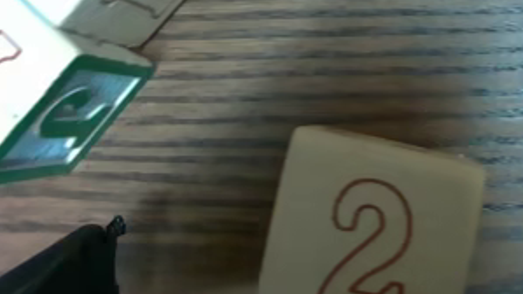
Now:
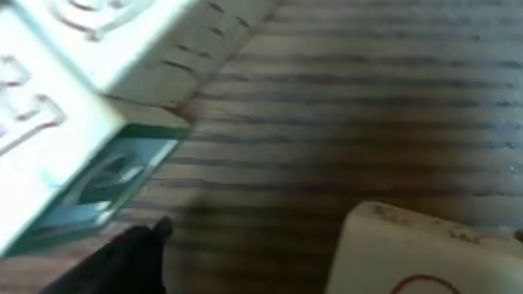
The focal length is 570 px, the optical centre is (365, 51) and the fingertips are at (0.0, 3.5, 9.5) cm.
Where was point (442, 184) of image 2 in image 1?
[395, 110]
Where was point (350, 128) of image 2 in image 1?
[305, 60]
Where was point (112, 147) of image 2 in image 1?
[72, 79]
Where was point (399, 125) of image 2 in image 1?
[352, 54]
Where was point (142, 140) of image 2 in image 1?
[103, 75]
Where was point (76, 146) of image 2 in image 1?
[34, 78]
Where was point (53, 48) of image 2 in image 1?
out of view
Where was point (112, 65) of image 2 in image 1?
out of view
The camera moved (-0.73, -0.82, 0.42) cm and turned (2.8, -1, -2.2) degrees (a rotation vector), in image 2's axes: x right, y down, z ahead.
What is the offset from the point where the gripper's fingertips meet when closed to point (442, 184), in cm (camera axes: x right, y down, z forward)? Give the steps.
Match in image 1: (395, 110)
Lens distortion: small
Corrected for the turn = (395, 110) rotated by (-2.8, 1, 2.2) degrees = (402, 140)
Shift in y = 140 - 184 = -44 px
Pixels from centre = 140 - 51 = 89 px
Depth = (focal length * move down - pixels from centre * move ahead) / shift = (570 * (-0.82) - 89 * 0.42) / (-44) = (-467.4 - 37.38) / (-44) = -504.78 / (-44) = 11.5 cm
Right of the camera = (x - centre x) * depth / focal length = (442 - 365) * 11.5 / 570 = 1.6 cm
Down from the camera = (y - centre y) * depth / focal length = (184 - 51) * 11.5 / 570 = 2.7 cm
Offset = (right, down, depth) - fingertips = (1.6, 2.7, 11.5) - (0.0, 3.5, 9.5) = (1.6, -0.8, 2.0) cm
Is that point where the fingertips would close? no
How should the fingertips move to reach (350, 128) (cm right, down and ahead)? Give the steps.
Match in image 1: (305, 60)
Lens distortion: small
Corrected for the turn = (305, 60) rotated by (-2.8, 1, 2.2) degrees = (314, 86)
Shift in y = 86 - 128 = -42 px
Pixels from centre = 86 - 51 = 35 px
Depth = (focal length * move down - pixels from centre * move ahead) / shift = (570 * (-0.82) - 35 * 0.42) / (-42) = (-467.4 - 14.7) / (-42) = -482.1 / (-42) = 11.5 cm
Right of the camera = (x - centre x) * depth / focal length = (350 - 365) * 11.5 / 570 = -0.3 cm
Down from the camera = (y - centre y) * depth / focal length = (128 - 51) * 11.5 / 570 = 1.6 cm
Offset = (right, down, depth) - fingertips = (-0.3, 1.6, 11.5) - (0.0, 3.5, 9.5) = (-0.3, -1.9, 2.0) cm
Is that point where the fingertips would close? no
